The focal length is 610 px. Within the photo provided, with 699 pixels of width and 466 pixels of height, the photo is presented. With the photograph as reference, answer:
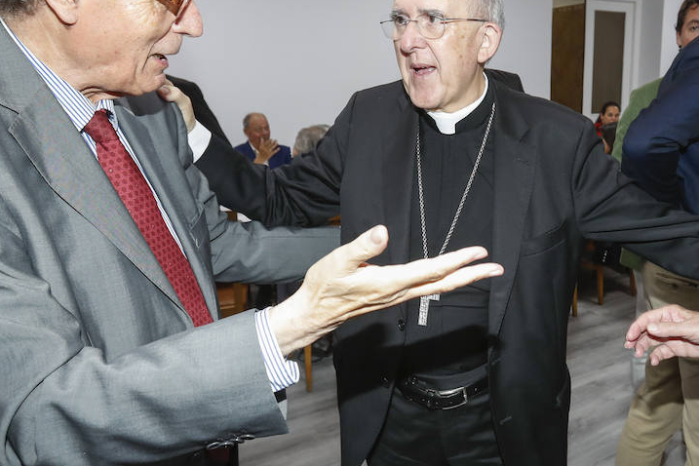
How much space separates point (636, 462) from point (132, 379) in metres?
2.06

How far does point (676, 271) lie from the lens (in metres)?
1.41

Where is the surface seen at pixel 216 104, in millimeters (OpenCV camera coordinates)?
(-1324, -1342, 6584)

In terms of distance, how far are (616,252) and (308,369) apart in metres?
2.30

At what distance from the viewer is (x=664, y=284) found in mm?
2174

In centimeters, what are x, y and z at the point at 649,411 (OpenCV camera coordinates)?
(117, 70, 226)

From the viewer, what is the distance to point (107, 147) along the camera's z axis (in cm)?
130

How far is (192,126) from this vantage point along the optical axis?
1744 mm

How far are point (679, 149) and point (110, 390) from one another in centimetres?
183

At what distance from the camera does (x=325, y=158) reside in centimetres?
188

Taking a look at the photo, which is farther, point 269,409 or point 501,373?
point 501,373

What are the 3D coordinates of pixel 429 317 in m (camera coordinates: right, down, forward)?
(0.21, 0.22, 1.57)

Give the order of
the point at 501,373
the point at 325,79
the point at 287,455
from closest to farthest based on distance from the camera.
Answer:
the point at 501,373 < the point at 287,455 < the point at 325,79

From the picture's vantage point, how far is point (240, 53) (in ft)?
21.7

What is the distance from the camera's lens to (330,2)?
22.7 feet

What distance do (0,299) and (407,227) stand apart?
2.95 ft

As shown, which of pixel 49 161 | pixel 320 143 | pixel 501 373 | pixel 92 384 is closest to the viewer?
pixel 92 384

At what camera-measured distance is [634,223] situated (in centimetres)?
145

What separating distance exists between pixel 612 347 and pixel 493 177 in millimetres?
3117

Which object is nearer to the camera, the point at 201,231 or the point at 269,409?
the point at 269,409

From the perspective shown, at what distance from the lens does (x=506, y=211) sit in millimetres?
1468

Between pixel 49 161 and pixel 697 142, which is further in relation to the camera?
pixel 697 142

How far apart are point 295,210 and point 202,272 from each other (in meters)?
0.56
